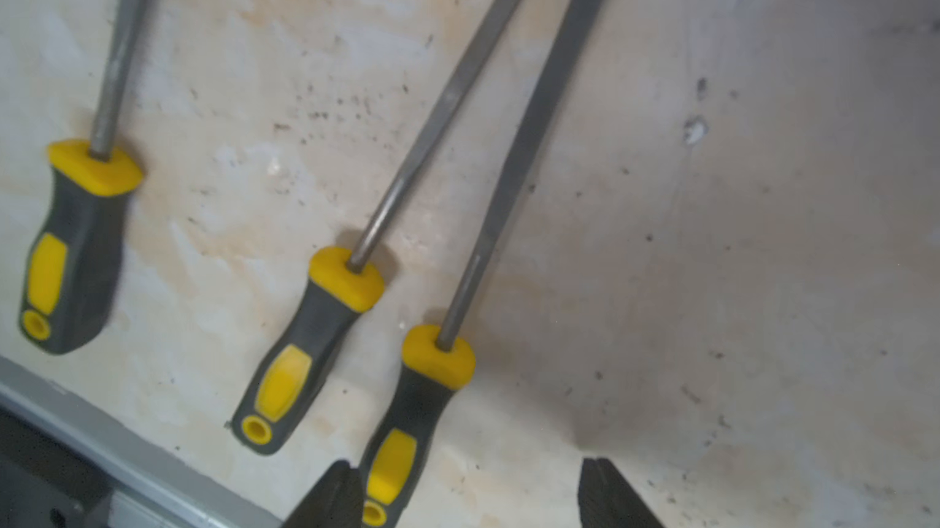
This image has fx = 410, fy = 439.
the yellow-and-grey-handled steel file at (421, 402) separation from fingertips = 1.7 cm
